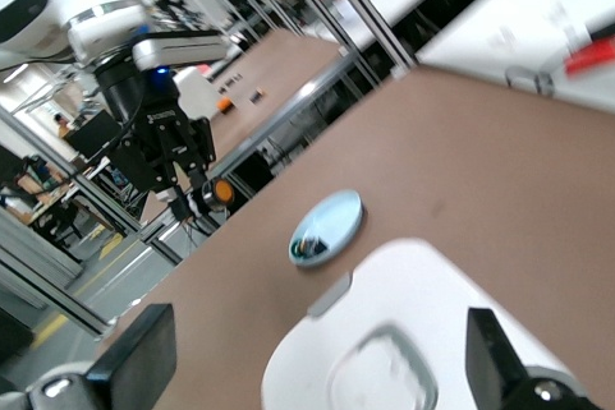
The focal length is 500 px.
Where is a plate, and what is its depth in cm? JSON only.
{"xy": [322, 234], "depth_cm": 97.3}
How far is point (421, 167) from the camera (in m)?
0.960
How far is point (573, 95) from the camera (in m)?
0.825
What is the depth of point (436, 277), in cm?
48.6
